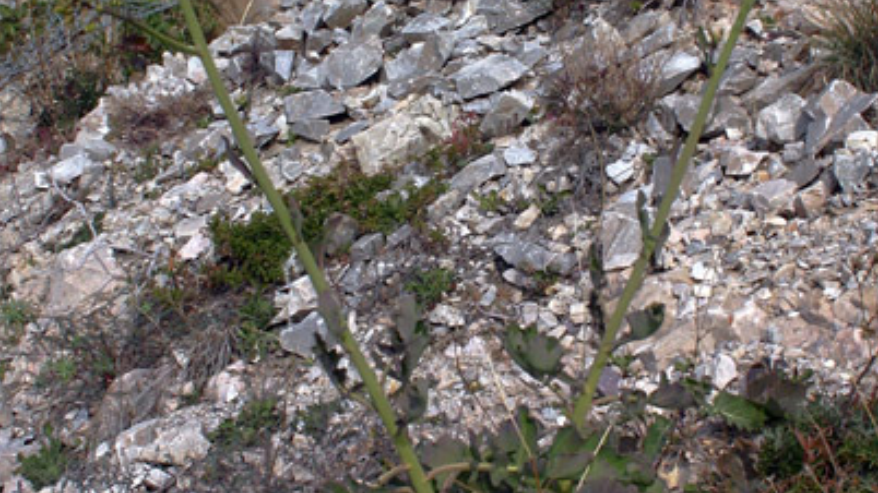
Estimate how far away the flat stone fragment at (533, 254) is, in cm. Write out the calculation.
Edge pixels: (491, 241), (572, 270)
True size ≈ 28.7 cm
Size in pixels = √((572 - 491)² + (270 - 241)²) = 86 px
Focal length ≈ 1050 px
Distance from the camera = focal length × true size / size in pixels = 1050 × 28.7 / 86 = 350.4 cm
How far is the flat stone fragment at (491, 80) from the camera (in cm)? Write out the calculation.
Edge pixels: (455, 91), (526, 65)
True size ≈ 32.0 cm
Size in pixels = √((526 - 455)² + (91 - 65)²) = 76 px
Distance from the camera = focal length × true size / size in pixels = 1050 × 32.0 / 76 = 442.1 cm
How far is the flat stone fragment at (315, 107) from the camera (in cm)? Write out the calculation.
Edge pixels: (286, 121), (346, 104)
True size ≈ 28.1 cm
Size in pixels = √((346 - 286)² + (121 - 104)²) = 62 px
Distance from the camera = focal length × true size / size in pixels = 1050 × 28.1 / 62 = 475.9 cm
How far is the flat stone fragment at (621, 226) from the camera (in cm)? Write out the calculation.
Edge pixels: (622, 194), (622, 270)
True size ≈ 24.6 cm
Size in pixels = 270 - 194 = 76 px
Distance from the camera = focal length × true size / size in pixels = 1050 × 24.6 / 76 = 339.9 cm
